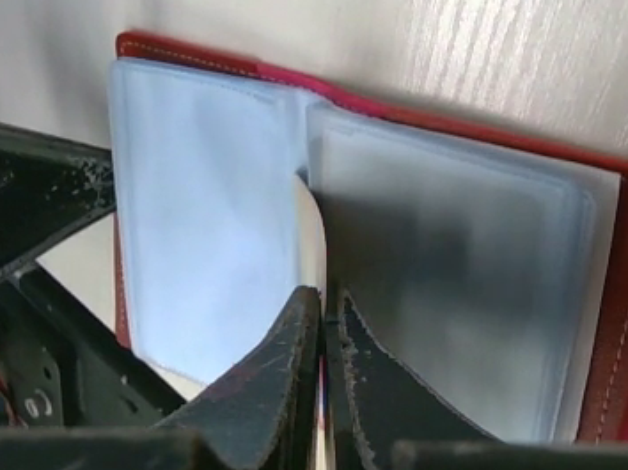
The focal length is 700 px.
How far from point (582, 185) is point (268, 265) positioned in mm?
87

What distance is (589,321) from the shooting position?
127 mm

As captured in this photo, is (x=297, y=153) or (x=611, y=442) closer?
(x=611, y=442)

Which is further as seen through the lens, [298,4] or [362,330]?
[298,4]

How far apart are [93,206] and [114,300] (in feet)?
0.217

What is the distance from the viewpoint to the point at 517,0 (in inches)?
4.72

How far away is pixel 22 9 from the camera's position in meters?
0.244

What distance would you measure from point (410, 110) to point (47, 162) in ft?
0.382

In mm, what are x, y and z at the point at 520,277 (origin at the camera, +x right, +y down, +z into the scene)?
(39, 8, 131)

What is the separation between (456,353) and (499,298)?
0.062ft

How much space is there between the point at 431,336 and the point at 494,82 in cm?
5.7

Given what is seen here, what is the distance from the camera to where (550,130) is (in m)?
0.124

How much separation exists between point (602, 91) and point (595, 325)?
0.141 feet

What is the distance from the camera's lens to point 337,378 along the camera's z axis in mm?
96

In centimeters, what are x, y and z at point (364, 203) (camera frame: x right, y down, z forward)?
(1.1, -0.7, 15.3)

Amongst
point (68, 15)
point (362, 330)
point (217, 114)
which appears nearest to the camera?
point (362, 330)

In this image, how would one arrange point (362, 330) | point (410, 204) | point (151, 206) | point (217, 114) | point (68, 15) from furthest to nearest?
point (68, 15) → point (151, 206) → point (217, 114) → point (410, 204) → point (362, 330)

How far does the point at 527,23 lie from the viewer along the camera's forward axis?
0.120 metres

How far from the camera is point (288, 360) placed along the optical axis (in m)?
0.100

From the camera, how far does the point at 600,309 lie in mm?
127

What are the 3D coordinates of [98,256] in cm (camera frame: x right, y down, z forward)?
(-8.1, 0.8, 26.8)

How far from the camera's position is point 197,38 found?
18.4 cm

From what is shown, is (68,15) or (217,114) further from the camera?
(68,15)
